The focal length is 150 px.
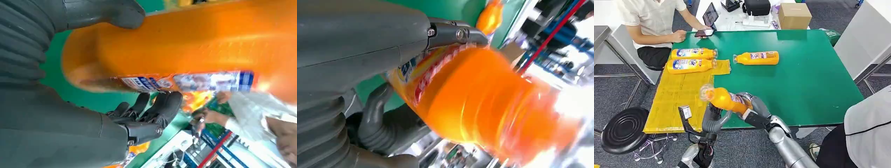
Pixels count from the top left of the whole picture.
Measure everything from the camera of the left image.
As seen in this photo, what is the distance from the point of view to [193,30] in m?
0.108

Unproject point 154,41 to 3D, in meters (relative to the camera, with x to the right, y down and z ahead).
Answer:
(0.005, -0.034, 0.118)

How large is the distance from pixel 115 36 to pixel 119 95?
213 mm

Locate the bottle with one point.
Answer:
[196, 46]

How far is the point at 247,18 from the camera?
95mm

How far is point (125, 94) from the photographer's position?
34.0cm

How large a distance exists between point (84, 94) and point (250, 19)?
0.261 meters

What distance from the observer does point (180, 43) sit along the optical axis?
111mm

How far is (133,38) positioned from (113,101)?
0.228m

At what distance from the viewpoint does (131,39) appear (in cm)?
12.5

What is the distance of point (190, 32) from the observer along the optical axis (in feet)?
0.355

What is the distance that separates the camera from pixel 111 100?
1.061ft

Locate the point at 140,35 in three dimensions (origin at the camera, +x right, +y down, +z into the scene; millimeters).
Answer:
(-6, -40, 122)

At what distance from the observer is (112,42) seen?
130 millimetres
